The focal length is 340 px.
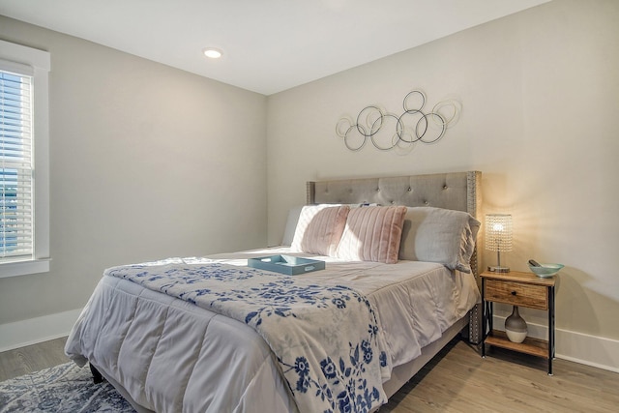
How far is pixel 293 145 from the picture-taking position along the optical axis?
4172mm

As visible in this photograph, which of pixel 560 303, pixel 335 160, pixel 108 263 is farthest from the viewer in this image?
pixel 335 160

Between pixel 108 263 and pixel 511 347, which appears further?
pixel 108 263

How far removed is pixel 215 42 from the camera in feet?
9.69

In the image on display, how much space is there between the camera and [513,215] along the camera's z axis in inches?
102

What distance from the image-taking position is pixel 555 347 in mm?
2383

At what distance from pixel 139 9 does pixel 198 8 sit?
1.44 feet

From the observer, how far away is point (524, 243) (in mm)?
2535

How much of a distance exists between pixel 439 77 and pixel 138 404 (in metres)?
3.13

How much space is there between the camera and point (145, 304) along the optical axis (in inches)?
64.1

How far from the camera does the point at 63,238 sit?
284 cm

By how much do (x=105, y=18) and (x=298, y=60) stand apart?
1.65 m

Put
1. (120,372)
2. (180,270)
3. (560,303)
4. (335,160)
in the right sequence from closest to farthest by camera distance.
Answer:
(120,372), (180,270), (560,303), (335,160)

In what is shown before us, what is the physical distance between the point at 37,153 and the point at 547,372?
4026 mm

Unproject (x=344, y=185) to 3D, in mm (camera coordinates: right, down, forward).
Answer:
(366, -220, 3473)

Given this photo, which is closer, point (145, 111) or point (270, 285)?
point (270, 285)

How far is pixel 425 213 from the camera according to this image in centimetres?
259

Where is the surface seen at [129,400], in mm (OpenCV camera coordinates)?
(-886, 954, 1646)

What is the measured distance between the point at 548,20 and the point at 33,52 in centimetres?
393

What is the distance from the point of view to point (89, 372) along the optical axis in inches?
85.2

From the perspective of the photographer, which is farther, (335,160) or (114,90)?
(335,160)

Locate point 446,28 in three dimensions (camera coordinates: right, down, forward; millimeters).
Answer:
(1126, -1464, 2760)

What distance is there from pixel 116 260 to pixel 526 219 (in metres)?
3.52
